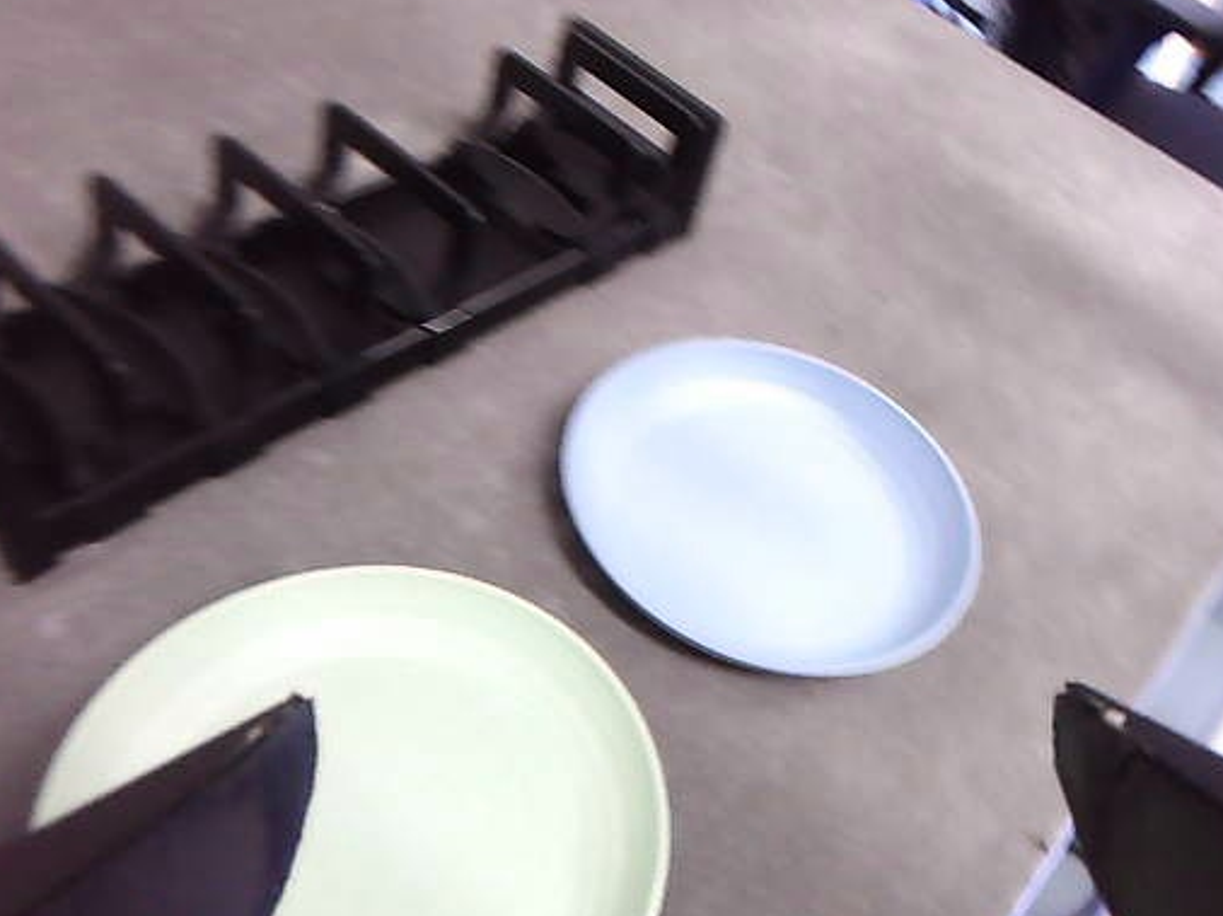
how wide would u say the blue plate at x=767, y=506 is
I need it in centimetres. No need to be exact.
21 cm or so.
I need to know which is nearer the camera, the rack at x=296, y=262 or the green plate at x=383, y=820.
I'd say the green plate.
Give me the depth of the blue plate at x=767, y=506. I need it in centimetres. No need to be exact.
Roughly 53 cm.
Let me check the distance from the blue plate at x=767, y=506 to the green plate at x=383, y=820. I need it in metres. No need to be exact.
0.23 m or so.
